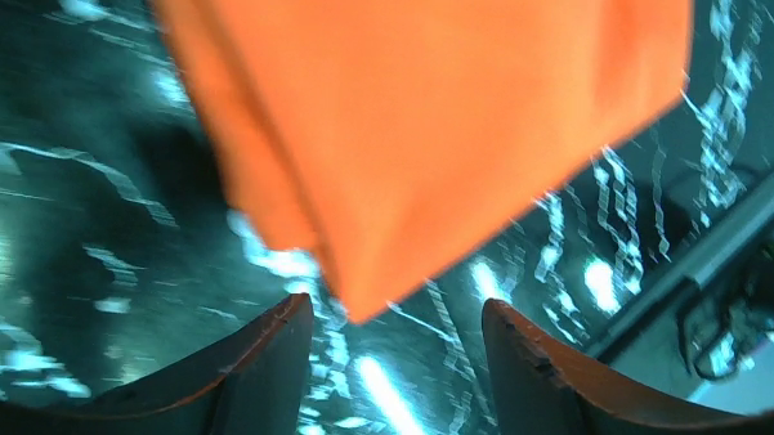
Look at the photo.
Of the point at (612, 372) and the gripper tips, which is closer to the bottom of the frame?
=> The point at (612, 372)
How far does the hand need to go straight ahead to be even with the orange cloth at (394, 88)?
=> 0.075 metres
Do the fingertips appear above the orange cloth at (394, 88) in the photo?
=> No
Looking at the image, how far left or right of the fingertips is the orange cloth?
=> Left by 0.002 metres
